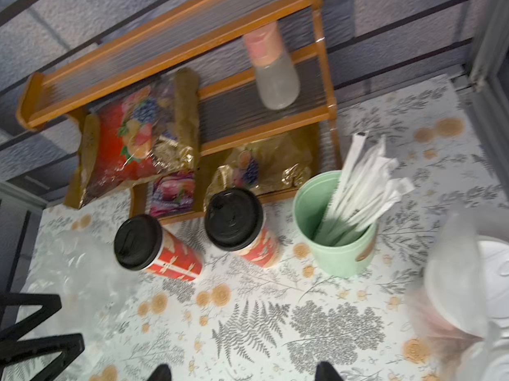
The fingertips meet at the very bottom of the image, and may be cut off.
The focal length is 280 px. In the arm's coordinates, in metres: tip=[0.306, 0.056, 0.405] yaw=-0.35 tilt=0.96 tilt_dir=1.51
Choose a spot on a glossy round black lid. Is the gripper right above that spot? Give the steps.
Glossy round black lid: pixel (234, 211)
Where the gripper would land: (337, 365)
Gap right in the image ≈ -0.095 m
Gap up in the image ≈ 0.179 m
Image right, in the arm's axes = (cos(yaw), sin(yaw)) = (cos(-0.35), sin(-0.35)) = (0.939, -0.343)
Image up, in the arm's axes = (-sin(yaw), cos(yaw)) = (0.343, 0.939)
Move = gap right × image right + gap up × image up = -0.095 × (0.939, -0.343) + 0.179 × (0.343, 0.939) = (-0.028, 0.201) m
Goal = tip + move = (0.306, 0.056) + (-0.028, 0.201) = (0.278, 0.257) m
Distance to move = √((-0.028)² + 0.201²) = 0.203 m
Lined up (within 0.02 m)? 0.203 ≥ 0.02, so no
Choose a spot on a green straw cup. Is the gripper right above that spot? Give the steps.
Green straw cup: pixel (344, 261)
Where the gripper would land: (337, 365)
Gap right in the image ≈ 0.034 m
Gap up in the image ≈ 0.123 m
Image right, in the arm's axes = (cos(yaw), sin(yaw)) = (cos(-0.35), sin(-0.35)) = (0.939, -0.343)
Image up, in the arm's axes = (-sin(yaw), cos(yaw)) = (0.343, 0.939)
Move = gap right × image right + gap up × image up = 0.034 × (0.939, -0.343) + 0.123 × (0.343, 0.939) = (0.074, 0.104) m
Goal = tip + move = (0.306, 0.056) + (0.074, 0.104) = (0.380, 0.160) m
Distance to move = √(0.074² + 0.104²) = 0.128 m
Lined up (within 0.02 m)? 0.128 ≥ 0.02, so no
